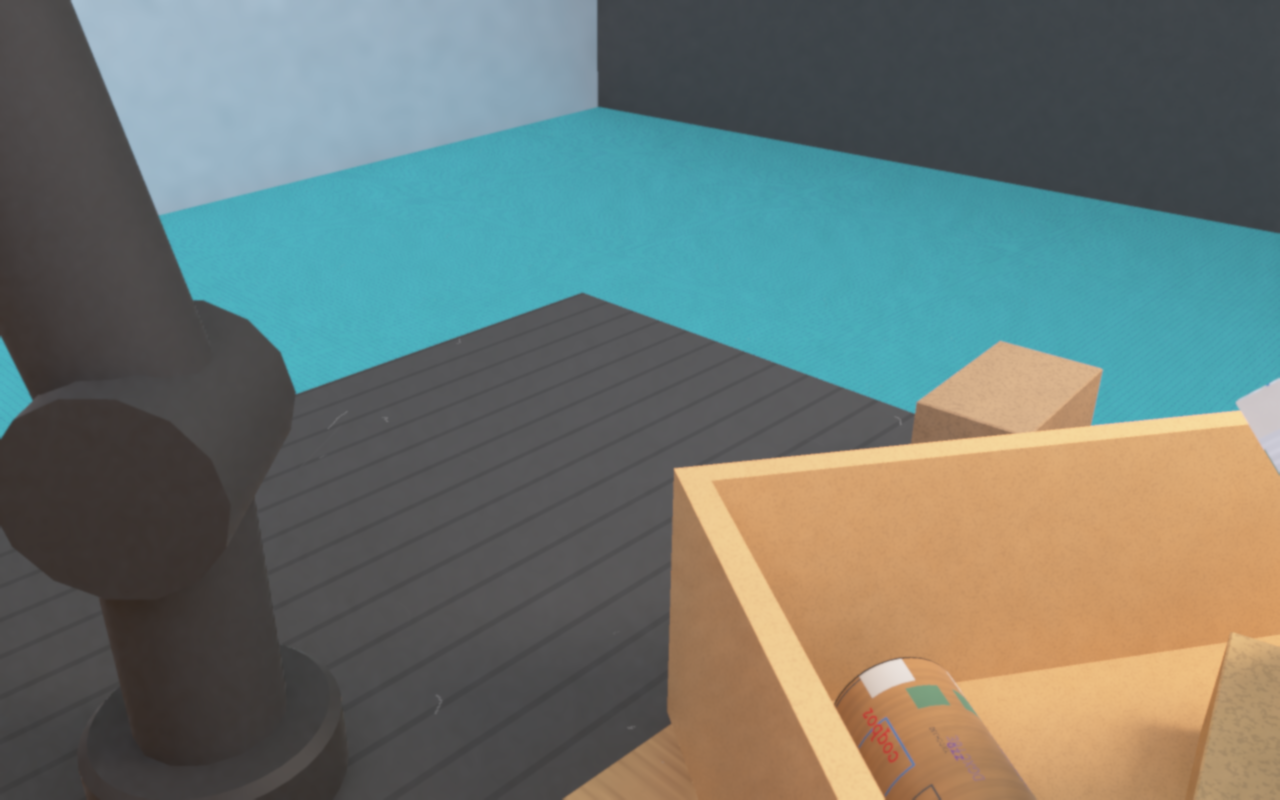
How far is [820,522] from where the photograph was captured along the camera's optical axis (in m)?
0.446

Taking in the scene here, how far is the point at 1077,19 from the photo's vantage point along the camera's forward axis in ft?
10.873

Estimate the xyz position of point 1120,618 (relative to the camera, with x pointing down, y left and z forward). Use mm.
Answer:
(97, -214, 506)

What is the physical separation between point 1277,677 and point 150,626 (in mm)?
408

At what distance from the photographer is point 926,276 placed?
283.4 centimetres

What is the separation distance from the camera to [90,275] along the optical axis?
0.330 metres

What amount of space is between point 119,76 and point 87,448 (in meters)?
3.072

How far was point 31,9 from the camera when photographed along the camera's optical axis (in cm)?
30.7

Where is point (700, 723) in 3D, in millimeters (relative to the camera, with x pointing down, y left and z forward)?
(122, -23, 427)

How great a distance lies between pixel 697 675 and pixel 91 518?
21.6 cm

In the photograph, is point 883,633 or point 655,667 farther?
point 655,667

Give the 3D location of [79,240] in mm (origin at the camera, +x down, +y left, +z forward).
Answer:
(-46, 161, 326)

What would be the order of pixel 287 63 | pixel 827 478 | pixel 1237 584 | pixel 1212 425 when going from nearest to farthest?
1. pixel 827 478
2. pixel 1212 425
3. pixel 1237 584
4. pixel 287 63

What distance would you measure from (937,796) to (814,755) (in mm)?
100

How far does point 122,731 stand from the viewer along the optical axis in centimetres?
42.4

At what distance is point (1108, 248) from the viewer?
9.988ft

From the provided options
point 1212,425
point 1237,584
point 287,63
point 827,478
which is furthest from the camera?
point 287,63

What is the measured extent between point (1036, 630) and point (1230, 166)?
3173 millimetres

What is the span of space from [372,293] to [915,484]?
7.800 feet

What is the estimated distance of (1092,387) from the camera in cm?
57.5

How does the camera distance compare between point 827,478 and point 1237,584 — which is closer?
point 827,478

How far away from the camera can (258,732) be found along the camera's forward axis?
1.370ft
